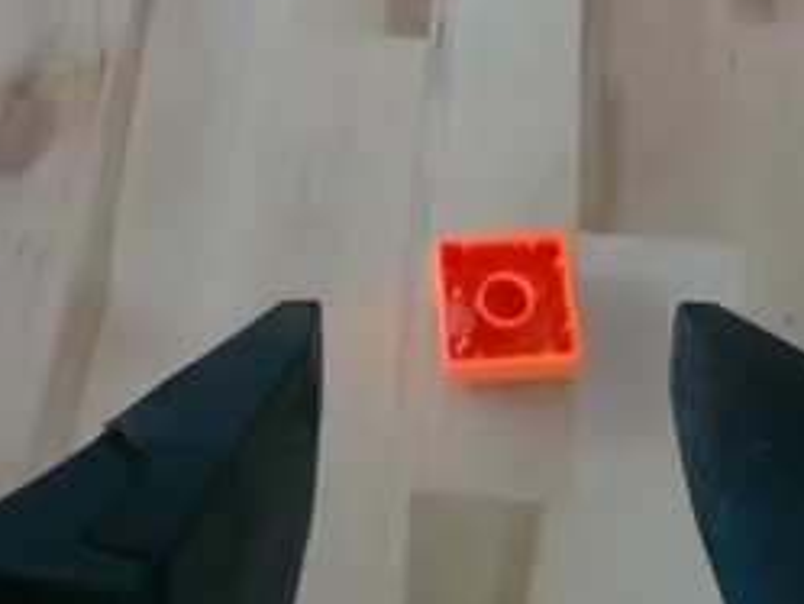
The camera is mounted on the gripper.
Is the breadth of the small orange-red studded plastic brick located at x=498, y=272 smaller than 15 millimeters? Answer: no
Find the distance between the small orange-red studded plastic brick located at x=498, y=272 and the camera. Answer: approx. 9.8 inches
